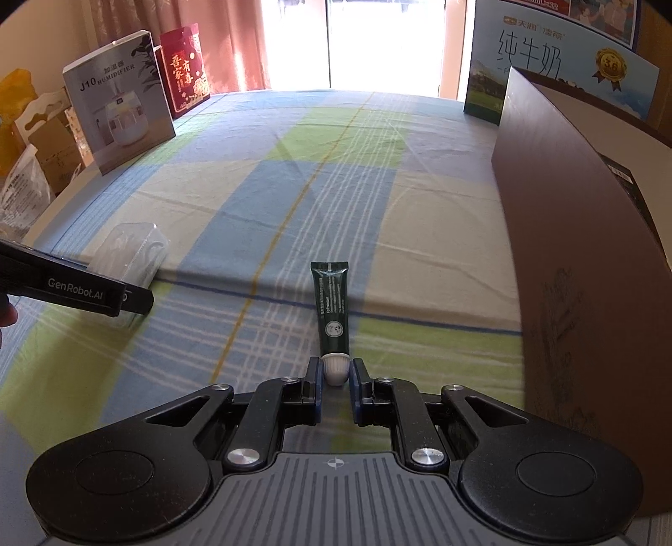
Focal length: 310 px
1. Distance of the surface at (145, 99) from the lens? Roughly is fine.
About 32 centimeters from the camera.
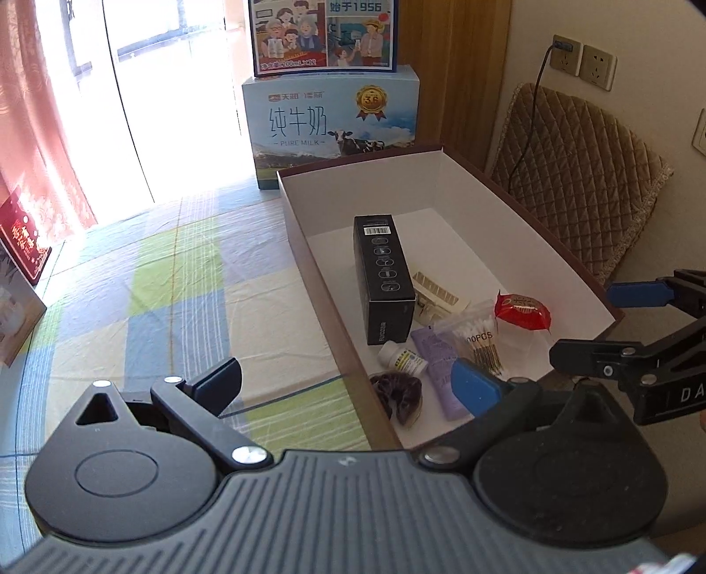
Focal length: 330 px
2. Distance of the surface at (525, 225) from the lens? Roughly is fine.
About 33 centimeters from the camera.
